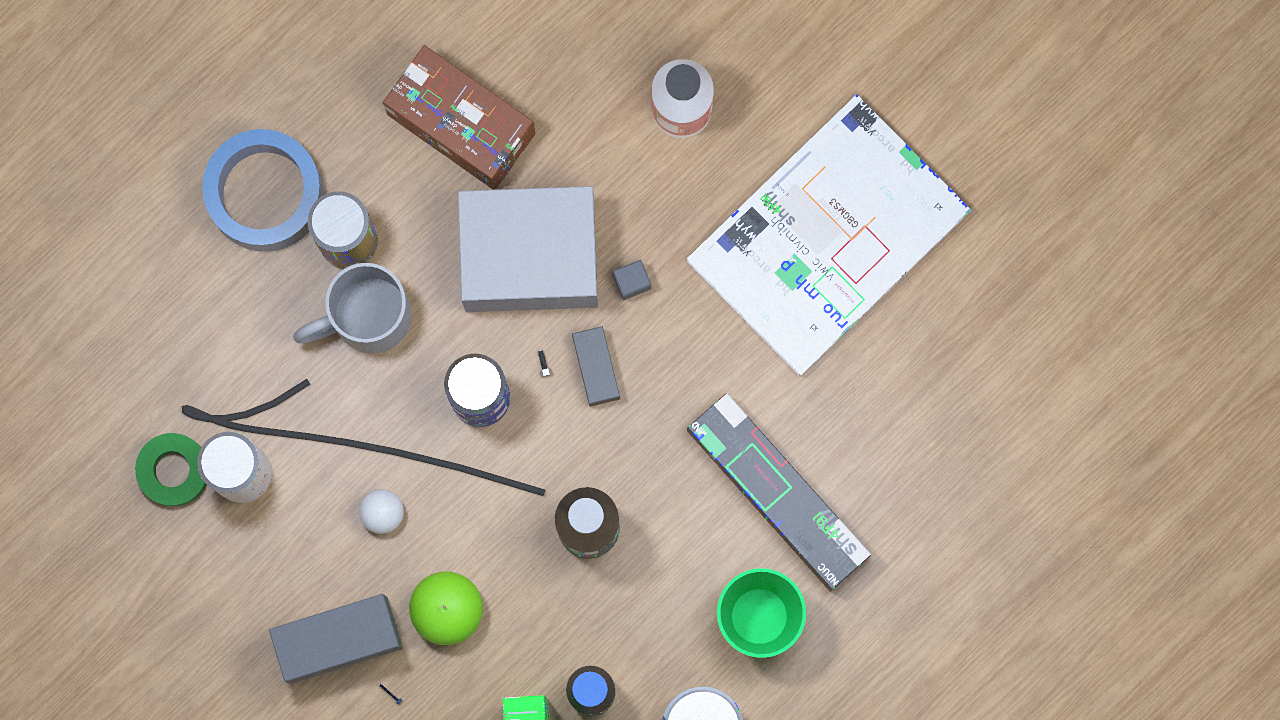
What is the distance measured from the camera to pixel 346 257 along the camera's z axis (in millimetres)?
3734

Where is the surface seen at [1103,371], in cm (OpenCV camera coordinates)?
(41.4, 1.0, 381.1)

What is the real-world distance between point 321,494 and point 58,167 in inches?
14.90

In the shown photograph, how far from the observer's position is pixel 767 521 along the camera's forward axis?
379.7 centimetres

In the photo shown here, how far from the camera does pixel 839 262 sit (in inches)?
149.76

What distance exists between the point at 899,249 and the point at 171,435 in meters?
0.668

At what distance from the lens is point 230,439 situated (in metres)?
3.672

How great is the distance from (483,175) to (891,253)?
0.370 meters

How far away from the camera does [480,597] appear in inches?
147.92

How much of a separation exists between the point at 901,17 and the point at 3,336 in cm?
85.5

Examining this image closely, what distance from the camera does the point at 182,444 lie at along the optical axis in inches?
149.11

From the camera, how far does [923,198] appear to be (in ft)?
12.498

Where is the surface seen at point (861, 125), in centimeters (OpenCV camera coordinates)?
(19.8, -21.0, 381.6)

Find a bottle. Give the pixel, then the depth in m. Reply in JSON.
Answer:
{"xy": [587, 522], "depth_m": 3.633}

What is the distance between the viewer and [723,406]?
3.769m

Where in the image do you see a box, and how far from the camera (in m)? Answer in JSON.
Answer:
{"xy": [527, 249], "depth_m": 3.730}
